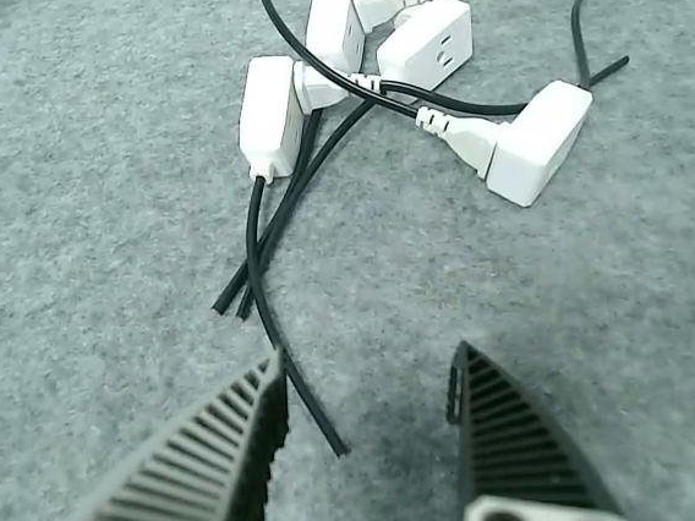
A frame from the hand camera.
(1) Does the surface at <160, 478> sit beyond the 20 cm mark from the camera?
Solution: No.
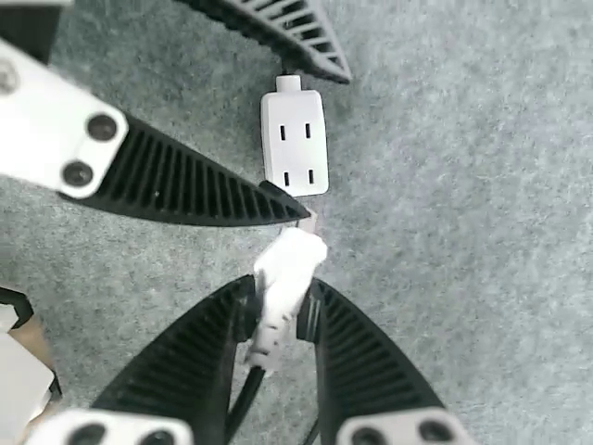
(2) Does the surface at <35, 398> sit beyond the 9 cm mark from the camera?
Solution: Yes.
